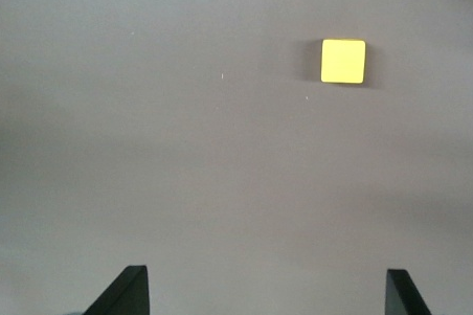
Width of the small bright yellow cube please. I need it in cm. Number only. 5.0
